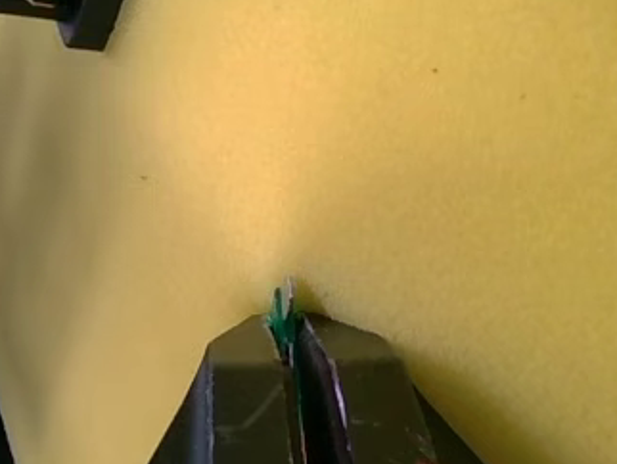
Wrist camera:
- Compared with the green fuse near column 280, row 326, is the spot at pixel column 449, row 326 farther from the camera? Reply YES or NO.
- NO
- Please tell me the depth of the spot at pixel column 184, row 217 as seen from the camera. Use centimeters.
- It's 12 cm away.
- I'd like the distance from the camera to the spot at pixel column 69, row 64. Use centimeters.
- I'd say 16 cm.
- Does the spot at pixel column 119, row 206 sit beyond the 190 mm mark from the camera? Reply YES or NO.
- NO
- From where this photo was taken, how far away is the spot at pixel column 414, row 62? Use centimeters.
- 8 cm, roughly.
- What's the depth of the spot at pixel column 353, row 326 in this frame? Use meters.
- Its depth is about 0.09 m.
